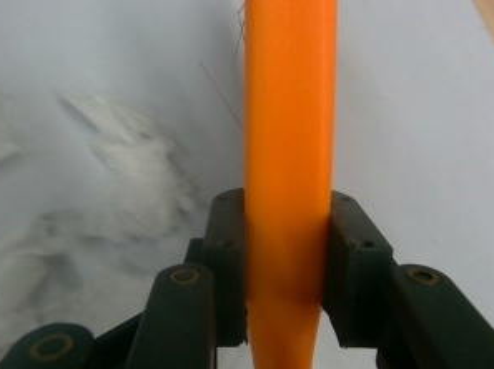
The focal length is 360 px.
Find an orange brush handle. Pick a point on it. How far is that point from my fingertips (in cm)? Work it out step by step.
Where the fingertips would meet: pixel (277, 220), depth ~ 11.2 cm
Orange brush handle: pixel (290, 59), depth ~ 8.2 cm
Ahead = object depth - fingertip depth = 8.2 - 11.2 = -3.0 cm
Right of the fingertips ~ 0.1 cm
Down from the fingertips ~ -3.8 cm
Distance = sqrt(ahead**2 + right**2 + down**2) = sqrt((-3.0)**2 + 0.1**2 + (-3.8)**2) = 4.8 cm
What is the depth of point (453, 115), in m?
0.20
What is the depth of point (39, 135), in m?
0.15
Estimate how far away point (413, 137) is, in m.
0.19
